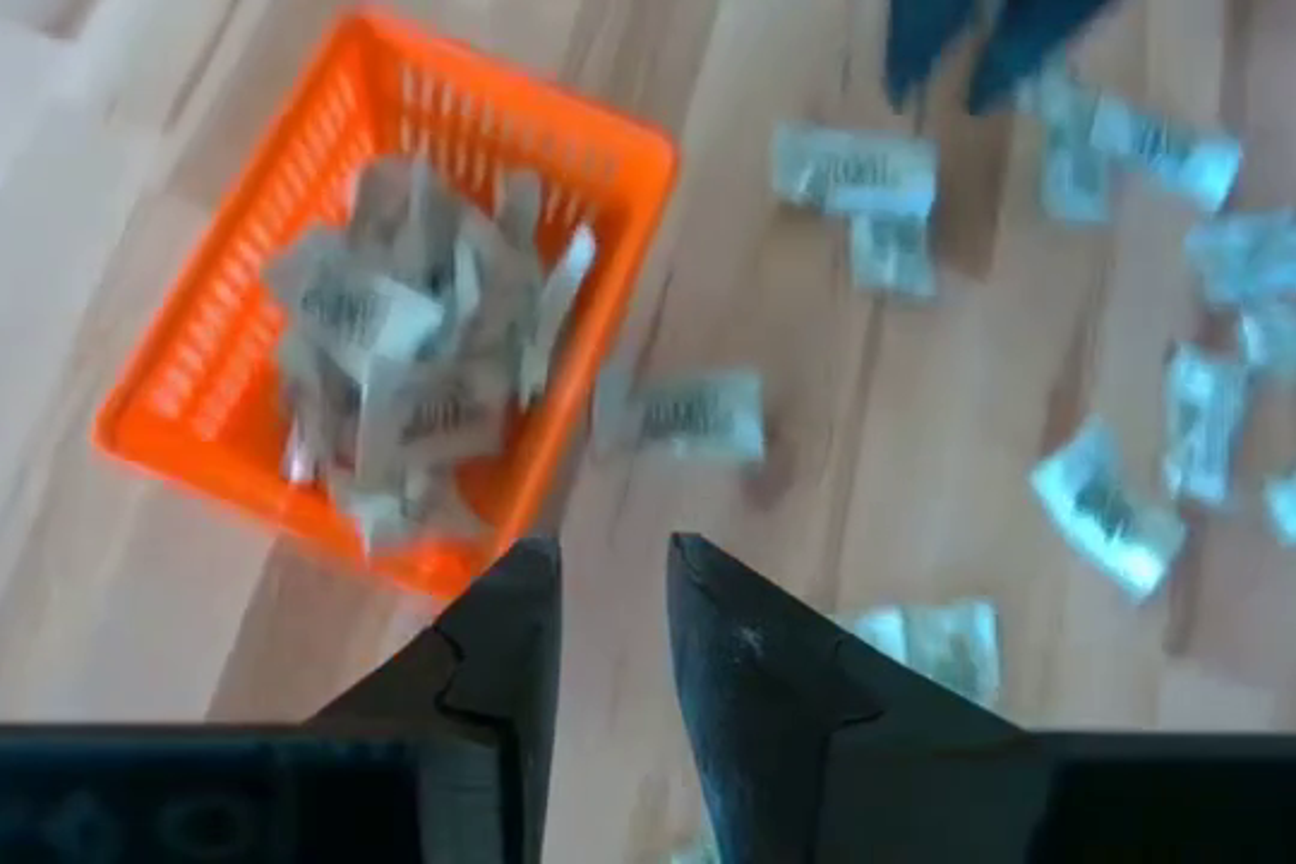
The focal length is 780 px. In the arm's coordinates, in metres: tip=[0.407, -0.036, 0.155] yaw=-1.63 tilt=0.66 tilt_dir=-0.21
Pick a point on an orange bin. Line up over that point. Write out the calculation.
Orange bin: pixel (190, 361)
Where the gripper would land: (532, 637)
Gap right in the picture: about -0.103 m
Gap up in the picture: about 0.073 m
Picture right, in the arm's axes = (cos(yaw), sin(yaw)) = (cos(-1.63), sin(-1.63)) = (-0.059, -0.998)
Picture up, in the arm's axes = (-sin(yaw), cos(yaw)) = (0.998, -0.059)
Move = gap right * picture right + gap up * picture up = -0.103 * (-0.059, -0.998) + 0.073 * (0.998, -0.059) = (0.079, 0.098) m
Target = tip + move = (0.407, -0.036) + (0.079, 0.098) = (0.486, 0.062) m
Length of the move = sqrt(0.079^2 + 0.098^2) = 0.126 m
Lined up already (within 0.02 m)? 0.126 >= 0.02, so no
